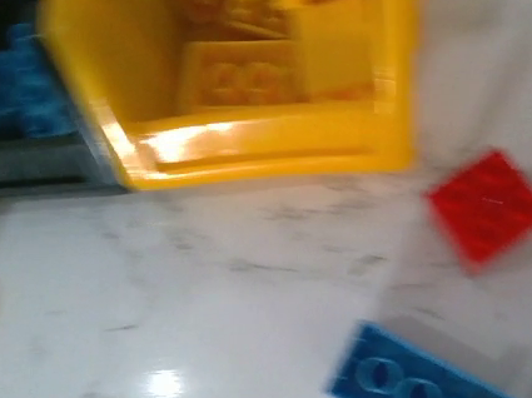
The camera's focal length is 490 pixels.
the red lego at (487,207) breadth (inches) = 1.3
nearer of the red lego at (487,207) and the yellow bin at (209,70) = red lego
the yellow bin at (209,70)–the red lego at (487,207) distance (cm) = 13.3
